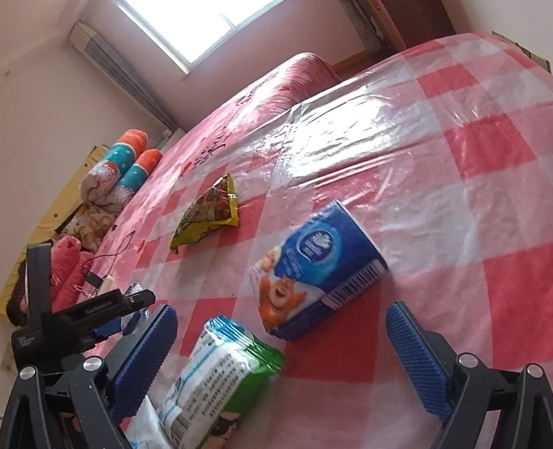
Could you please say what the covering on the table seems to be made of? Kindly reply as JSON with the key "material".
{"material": "plastic"}
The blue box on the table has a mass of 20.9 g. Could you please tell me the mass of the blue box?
20.9 g
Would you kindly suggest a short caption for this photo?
Gripper above a checked tablecloth
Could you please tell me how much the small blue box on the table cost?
Can't tell from the photo.
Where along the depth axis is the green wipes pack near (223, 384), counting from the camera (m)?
0.129 m
